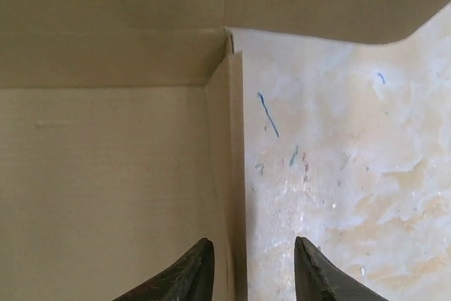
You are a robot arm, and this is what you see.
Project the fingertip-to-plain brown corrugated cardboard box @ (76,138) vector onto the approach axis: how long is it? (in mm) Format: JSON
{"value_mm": 54}
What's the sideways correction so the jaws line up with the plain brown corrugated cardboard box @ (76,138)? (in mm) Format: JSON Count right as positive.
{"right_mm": -87}
